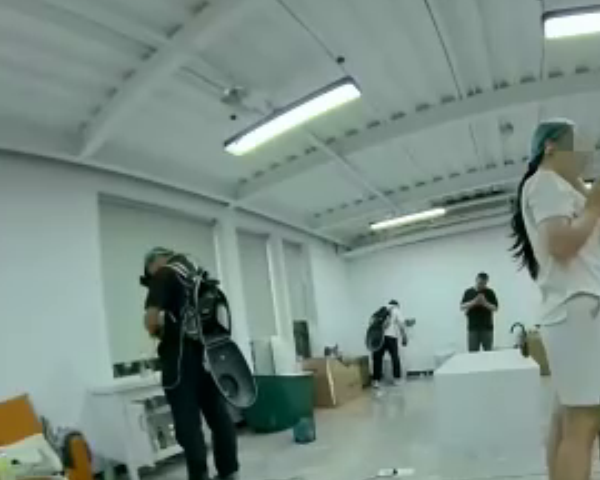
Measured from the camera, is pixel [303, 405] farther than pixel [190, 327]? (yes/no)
yes
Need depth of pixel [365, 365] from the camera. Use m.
4.97
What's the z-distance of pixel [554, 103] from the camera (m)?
2.83
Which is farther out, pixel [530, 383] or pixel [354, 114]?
pixel [354, 114]
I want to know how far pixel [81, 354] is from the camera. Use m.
2.33
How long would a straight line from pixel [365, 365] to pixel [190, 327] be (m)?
3.80
